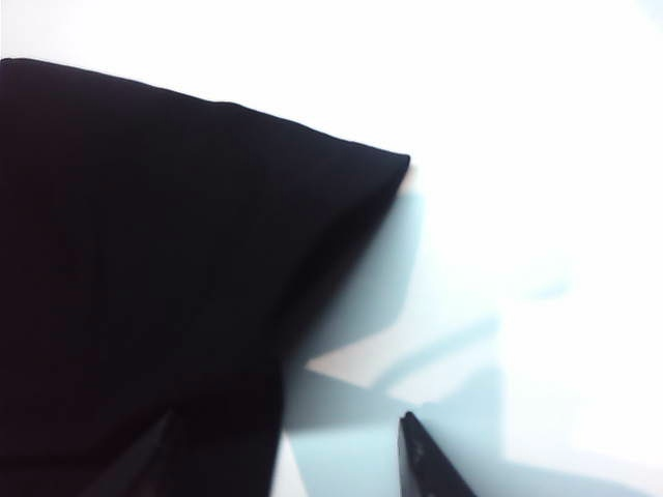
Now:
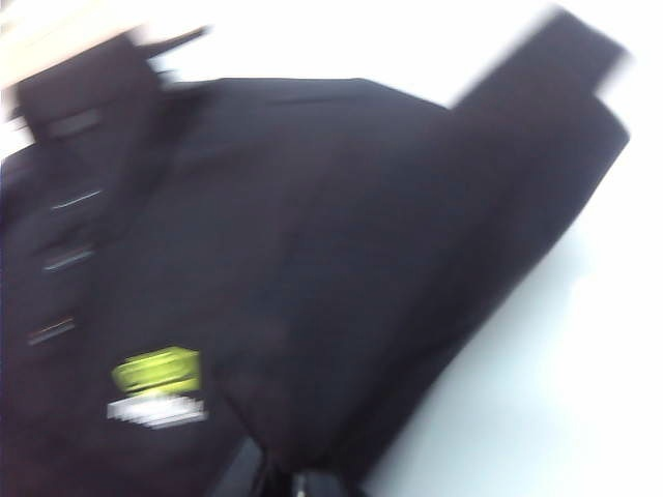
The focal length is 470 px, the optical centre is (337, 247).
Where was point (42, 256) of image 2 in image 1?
out of view
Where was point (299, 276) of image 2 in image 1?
out of view
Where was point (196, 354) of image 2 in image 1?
out of view
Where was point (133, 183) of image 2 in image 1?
out of view
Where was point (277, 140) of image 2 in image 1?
out of view
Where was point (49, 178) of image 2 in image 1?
out of view
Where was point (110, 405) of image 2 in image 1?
out of view
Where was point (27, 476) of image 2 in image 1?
out of view
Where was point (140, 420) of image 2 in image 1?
out of view
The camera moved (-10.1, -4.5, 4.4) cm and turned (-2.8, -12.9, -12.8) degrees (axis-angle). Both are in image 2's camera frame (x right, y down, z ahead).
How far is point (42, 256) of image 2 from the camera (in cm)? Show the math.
Match in image 1: out of view, so can't triangulate
Depth by eye ~ 31.3 cm
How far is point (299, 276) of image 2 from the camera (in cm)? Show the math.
Match in image 1: out of view, so can't triangulate
Depth by eye ~ 18.3 cm
